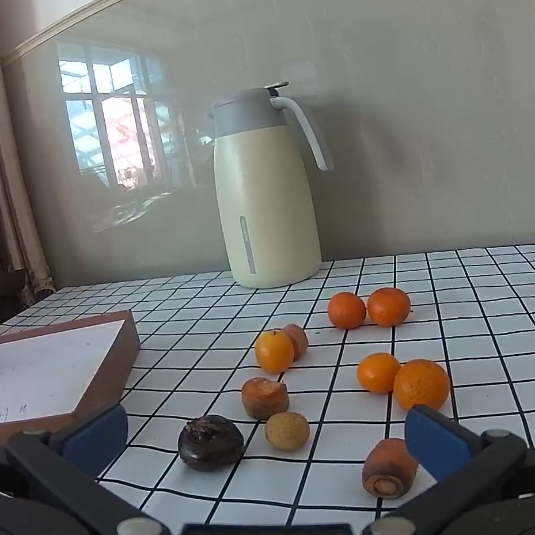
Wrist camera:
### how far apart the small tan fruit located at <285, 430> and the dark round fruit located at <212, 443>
4.8 cm

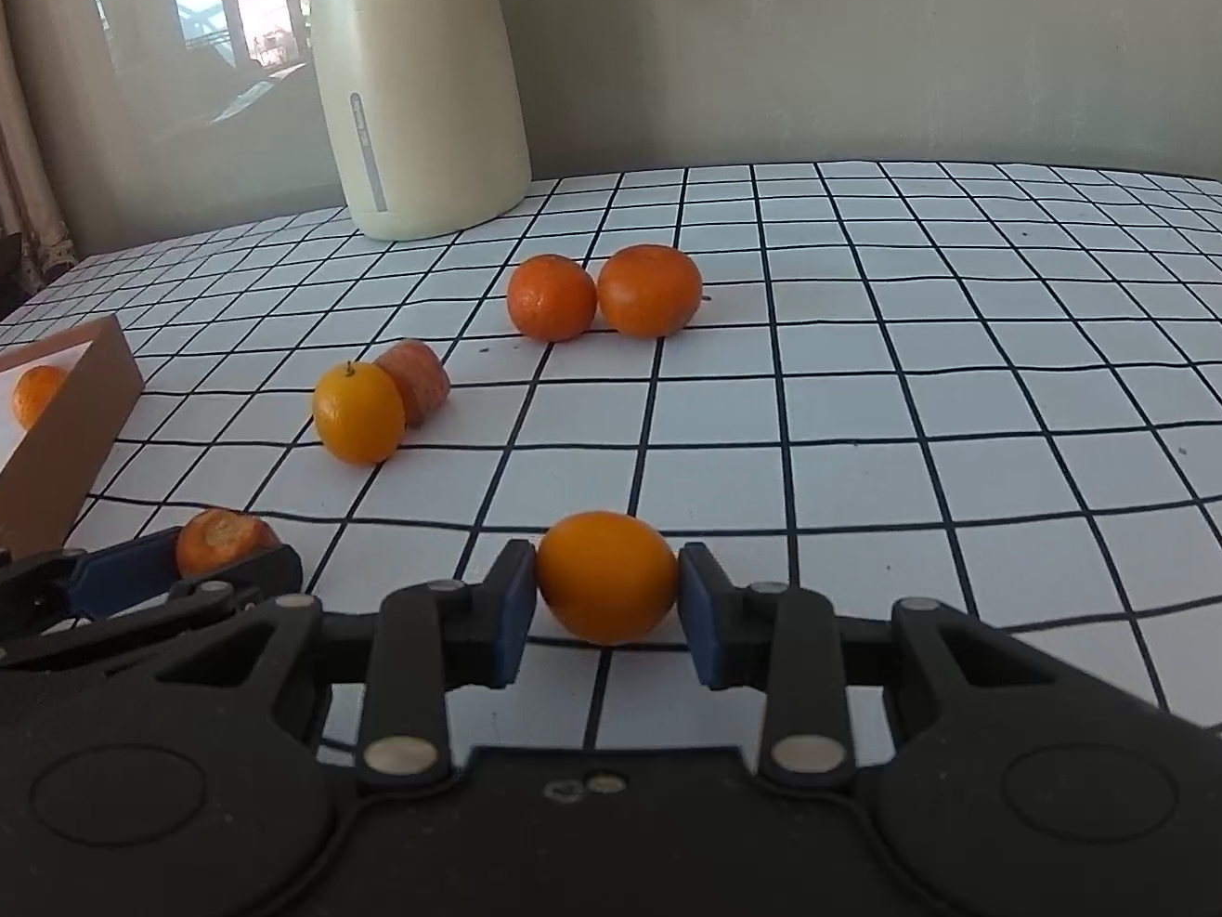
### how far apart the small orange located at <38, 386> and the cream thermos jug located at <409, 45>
29.3 cm

